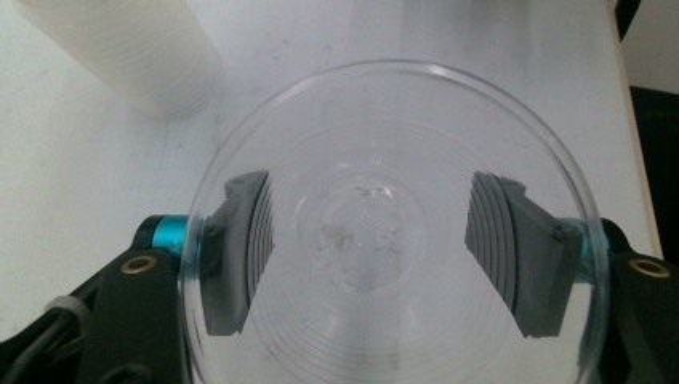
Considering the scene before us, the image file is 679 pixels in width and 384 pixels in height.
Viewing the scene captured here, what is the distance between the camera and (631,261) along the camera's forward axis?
69 mm

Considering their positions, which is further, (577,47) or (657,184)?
(657,184)

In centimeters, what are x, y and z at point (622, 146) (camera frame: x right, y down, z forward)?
(17.3, -2.8, 21.1)

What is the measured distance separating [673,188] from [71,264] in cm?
49.0

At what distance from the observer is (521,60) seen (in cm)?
23.4

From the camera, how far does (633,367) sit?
54 mm

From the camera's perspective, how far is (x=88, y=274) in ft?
0.71

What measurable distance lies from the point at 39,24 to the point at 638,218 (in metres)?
0.33

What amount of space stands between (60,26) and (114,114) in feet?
0.30

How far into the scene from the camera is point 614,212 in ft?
0.66

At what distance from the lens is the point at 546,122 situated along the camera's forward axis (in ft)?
0.72

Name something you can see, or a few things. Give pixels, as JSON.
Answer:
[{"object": "clear plastic cup", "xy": [388, 224]}]

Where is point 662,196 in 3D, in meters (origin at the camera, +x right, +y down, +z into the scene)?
(0.298, 0.004, 0.319)

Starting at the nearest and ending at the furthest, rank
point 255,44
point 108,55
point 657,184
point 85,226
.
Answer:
point 108,55
point 85,226
point 255,44
point 657,184

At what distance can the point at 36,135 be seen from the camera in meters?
0.25

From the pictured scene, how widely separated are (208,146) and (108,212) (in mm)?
78

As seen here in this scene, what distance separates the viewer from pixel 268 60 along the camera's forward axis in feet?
0.82

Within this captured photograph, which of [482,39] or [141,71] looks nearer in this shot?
[141,71]
